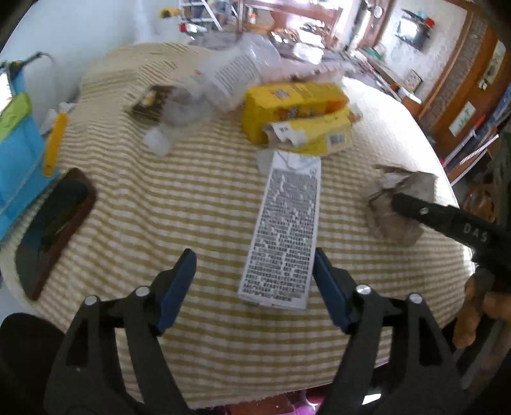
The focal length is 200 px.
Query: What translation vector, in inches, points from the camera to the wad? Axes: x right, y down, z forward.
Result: (5.2, 0.9, 6.6)
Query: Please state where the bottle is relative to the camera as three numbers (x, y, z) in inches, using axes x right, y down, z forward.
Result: (-2.1, -3.6, 6.7)
